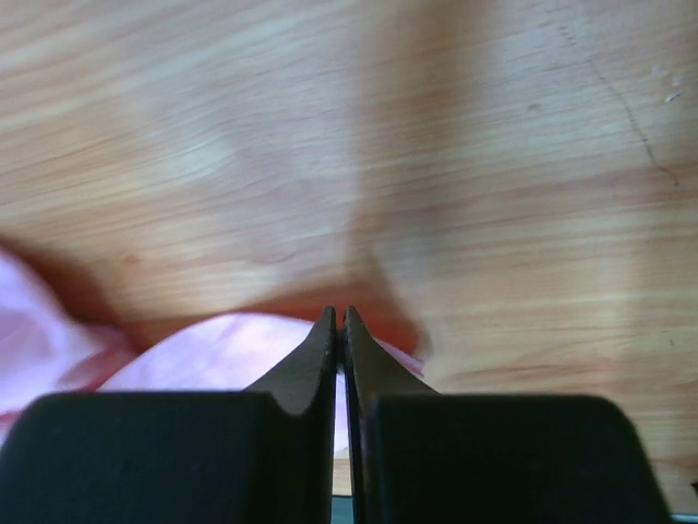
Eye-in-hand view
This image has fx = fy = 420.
Find the depth of the point at <445, 328>. -> around 172 mm
how far away is the point at <267, 40> from the camera in this shot -> around 105 mm
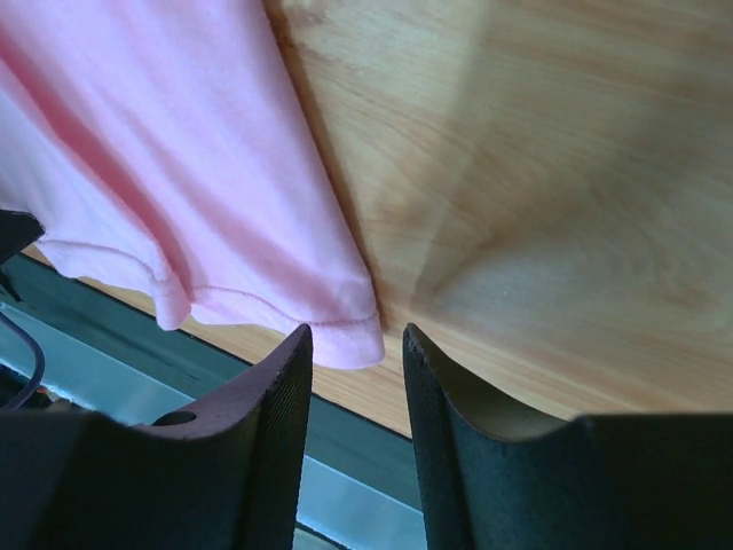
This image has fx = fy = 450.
Find the depth of the point at <505, 406>. -> around 80 mm
how far away is the point at <426, 52> from the camera in this shot -> around 87 mm
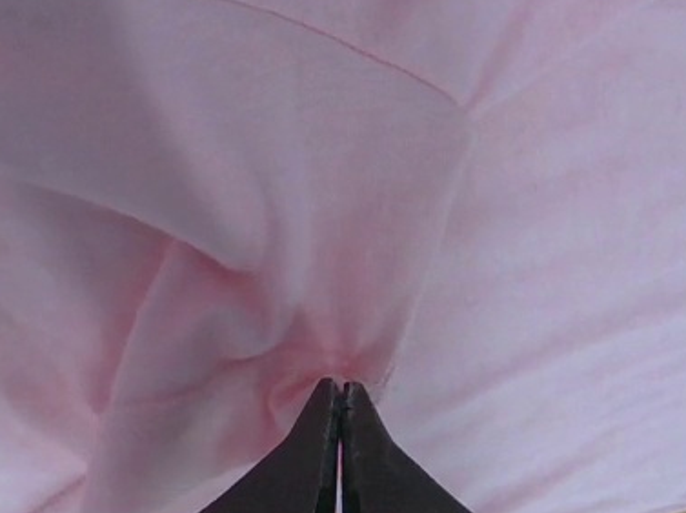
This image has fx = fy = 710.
Find the depth of the point at <672, 111>. -> around 154 mm
how far away is the point at <281, 48> from the camera in this shot -> around 128 mm
